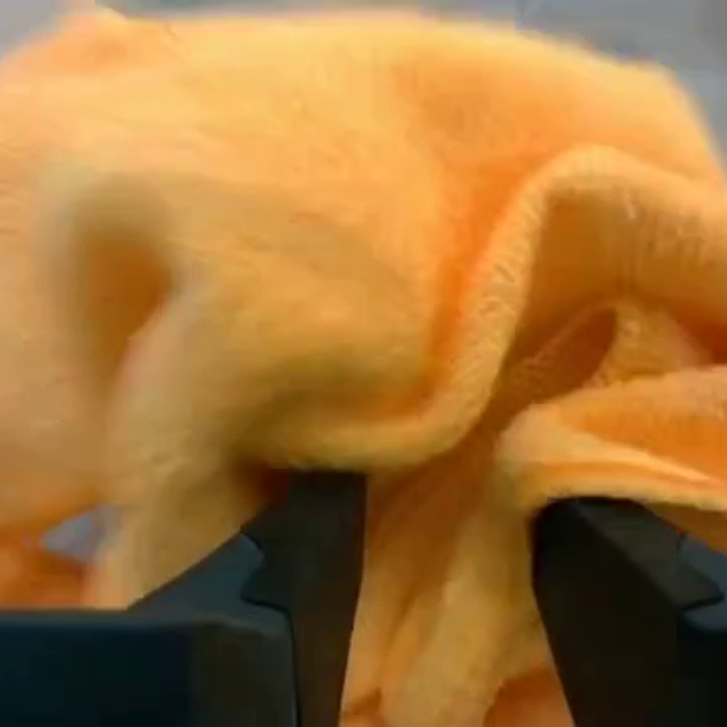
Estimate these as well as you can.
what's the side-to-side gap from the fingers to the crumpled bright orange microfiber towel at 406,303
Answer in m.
left: 0.008 meters
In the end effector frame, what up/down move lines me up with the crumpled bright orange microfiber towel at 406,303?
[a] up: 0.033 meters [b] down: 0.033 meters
[a] up: 0.033 meters
